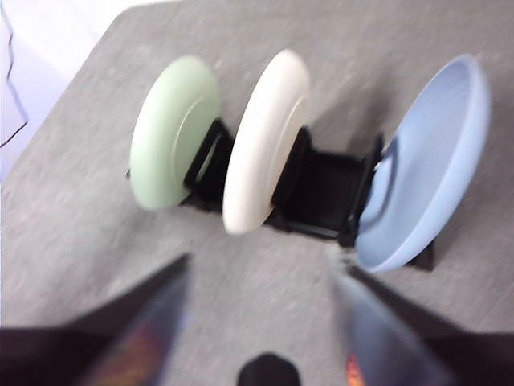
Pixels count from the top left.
How long is the green plate near <181, 108>? Answer: ~191 millimeters
